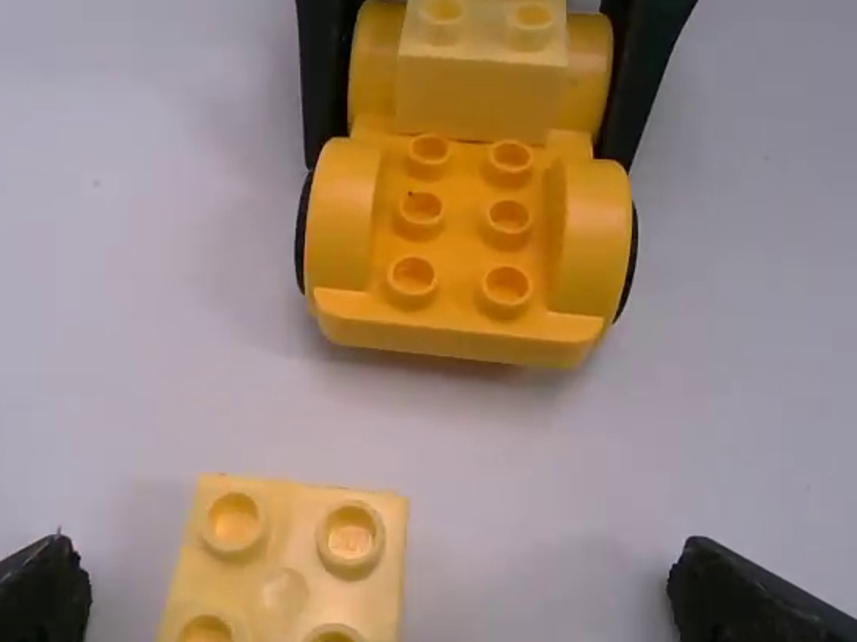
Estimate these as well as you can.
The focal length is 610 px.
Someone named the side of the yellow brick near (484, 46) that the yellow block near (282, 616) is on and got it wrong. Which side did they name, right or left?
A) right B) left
A

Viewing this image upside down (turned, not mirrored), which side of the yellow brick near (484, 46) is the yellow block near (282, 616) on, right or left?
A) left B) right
B

